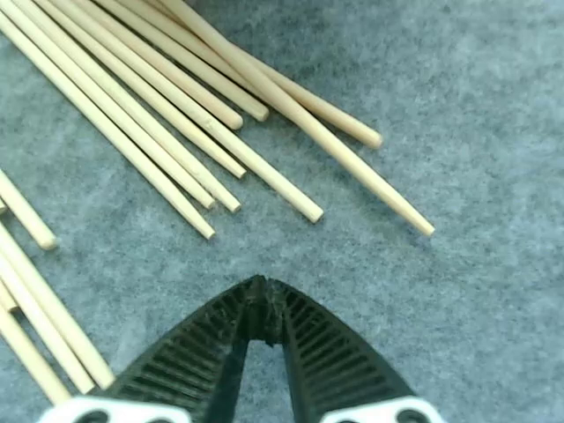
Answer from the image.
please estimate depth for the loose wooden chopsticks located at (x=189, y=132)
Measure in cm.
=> 14.8 centimeters.
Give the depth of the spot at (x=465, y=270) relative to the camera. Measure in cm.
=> 13.6 centimeters.
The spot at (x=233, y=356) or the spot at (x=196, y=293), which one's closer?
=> The spot at (x=233, y=356).
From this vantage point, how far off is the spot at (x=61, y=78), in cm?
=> 15.5 centimeters.
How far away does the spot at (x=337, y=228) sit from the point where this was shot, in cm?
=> 14.1 centimeters.
